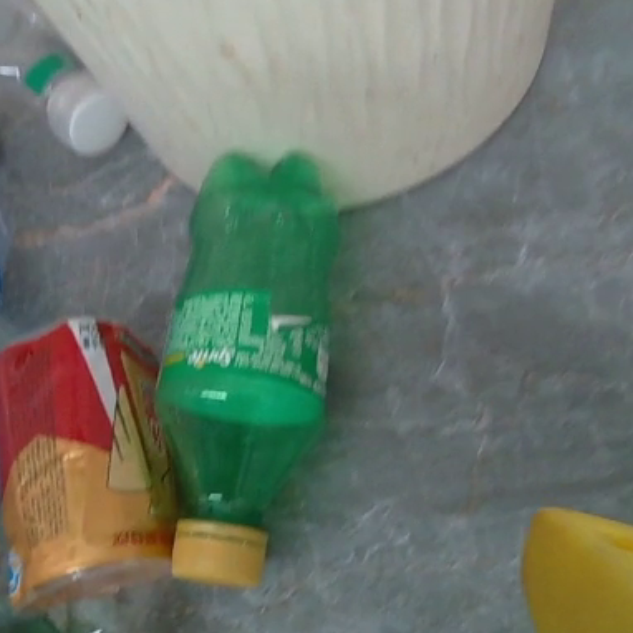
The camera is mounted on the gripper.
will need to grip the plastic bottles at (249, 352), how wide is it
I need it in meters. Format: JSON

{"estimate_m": 0.057}

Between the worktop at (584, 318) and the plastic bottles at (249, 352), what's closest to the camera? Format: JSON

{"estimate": "plastic bottles"}

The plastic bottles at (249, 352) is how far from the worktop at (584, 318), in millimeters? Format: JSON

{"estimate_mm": 131}

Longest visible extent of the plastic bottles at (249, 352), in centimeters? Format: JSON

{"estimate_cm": 15.7}

